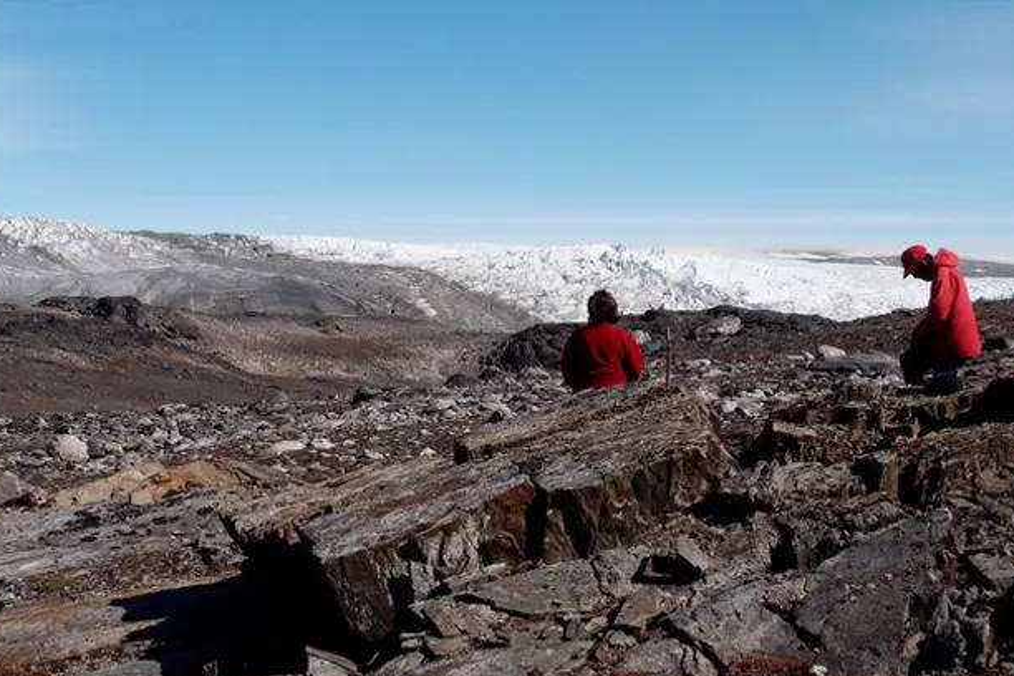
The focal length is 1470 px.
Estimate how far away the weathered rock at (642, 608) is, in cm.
802.3
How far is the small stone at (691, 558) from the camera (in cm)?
837.5
